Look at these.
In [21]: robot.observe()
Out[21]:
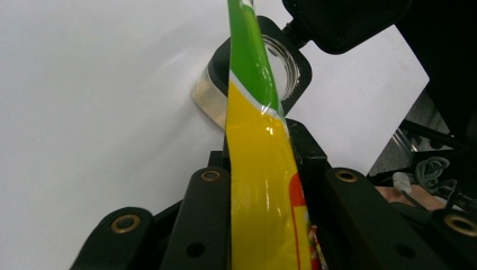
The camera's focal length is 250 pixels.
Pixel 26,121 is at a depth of 196 mm.
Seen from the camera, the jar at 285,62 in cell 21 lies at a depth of 210 mm.
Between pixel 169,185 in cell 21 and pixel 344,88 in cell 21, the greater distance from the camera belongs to pixel 344,88 in cell 21.
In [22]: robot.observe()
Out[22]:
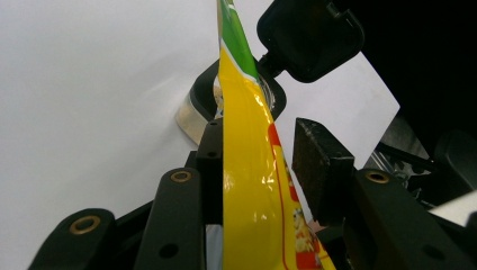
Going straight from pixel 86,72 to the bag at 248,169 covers 233 mm.
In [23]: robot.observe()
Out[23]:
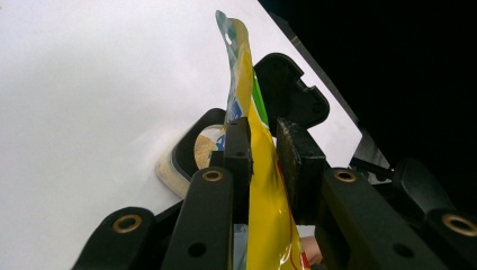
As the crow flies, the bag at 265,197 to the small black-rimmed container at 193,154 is 133 mm.
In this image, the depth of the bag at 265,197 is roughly 91 mm.
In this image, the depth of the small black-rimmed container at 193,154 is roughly 214 mm.
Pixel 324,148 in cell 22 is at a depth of 83 mm.
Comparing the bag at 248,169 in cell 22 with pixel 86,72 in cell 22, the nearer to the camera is the bag at 248,169 in cell 22.
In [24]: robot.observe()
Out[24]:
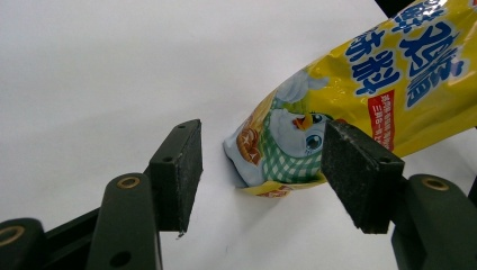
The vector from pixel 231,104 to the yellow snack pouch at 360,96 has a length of 122 mm.
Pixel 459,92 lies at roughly 79 mm from the camera.
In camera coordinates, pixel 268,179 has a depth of 157 mm.
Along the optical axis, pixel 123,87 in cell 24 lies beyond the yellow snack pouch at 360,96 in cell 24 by 55 mm.
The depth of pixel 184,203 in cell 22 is 63 mm.
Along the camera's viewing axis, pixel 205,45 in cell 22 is 302 mm out.
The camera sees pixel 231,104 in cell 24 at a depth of 228 mm.
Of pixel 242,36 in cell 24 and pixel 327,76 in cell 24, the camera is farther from pixel 242,36 in cell 24.
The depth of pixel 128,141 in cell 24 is 171 mm.
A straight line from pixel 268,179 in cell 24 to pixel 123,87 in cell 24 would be 128 mm long.
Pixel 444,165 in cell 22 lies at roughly 336 mm from the camera.
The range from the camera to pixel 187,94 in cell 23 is 316 mm.
